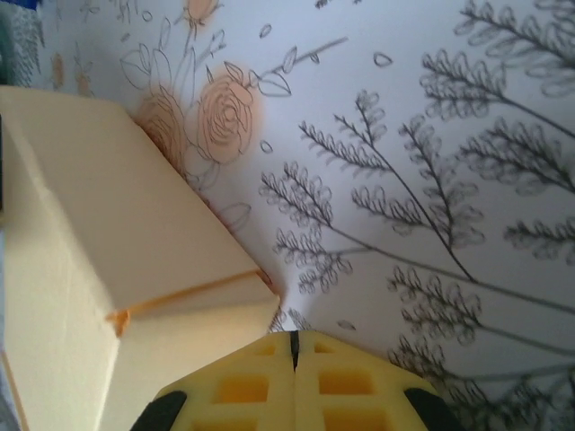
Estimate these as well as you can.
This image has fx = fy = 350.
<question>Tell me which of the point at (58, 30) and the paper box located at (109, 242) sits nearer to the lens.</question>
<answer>the paper box located at (109, 242)</answer>
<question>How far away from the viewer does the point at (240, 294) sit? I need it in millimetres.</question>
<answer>90 mm</answer>
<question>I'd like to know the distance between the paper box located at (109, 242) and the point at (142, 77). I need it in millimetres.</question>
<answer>82 mm</answer>
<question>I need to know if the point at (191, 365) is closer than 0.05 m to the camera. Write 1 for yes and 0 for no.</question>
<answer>0</answer>
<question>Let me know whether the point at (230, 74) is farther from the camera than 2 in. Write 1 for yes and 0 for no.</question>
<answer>1</answer>
